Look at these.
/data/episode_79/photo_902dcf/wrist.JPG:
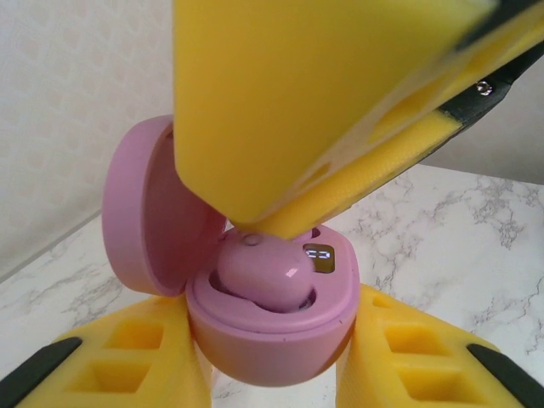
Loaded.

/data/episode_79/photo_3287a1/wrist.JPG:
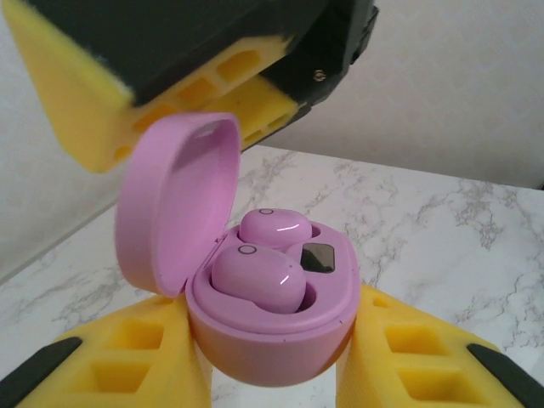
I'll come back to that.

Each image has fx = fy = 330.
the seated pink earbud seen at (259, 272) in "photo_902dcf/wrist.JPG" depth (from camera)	6.5 centimetres
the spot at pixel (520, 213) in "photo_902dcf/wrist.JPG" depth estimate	48.3 centimetres
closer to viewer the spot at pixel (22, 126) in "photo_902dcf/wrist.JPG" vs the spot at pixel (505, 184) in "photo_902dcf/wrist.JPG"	the spot at pixel (22, 126) in "photo_902dcf/wrist.JPG"
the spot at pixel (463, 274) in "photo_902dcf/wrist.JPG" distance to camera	40.4 centimetres
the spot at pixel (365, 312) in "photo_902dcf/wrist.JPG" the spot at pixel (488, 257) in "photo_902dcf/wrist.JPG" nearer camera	the spot at pixel (365, 312) in "photo_902dcf/wrist.JPG"
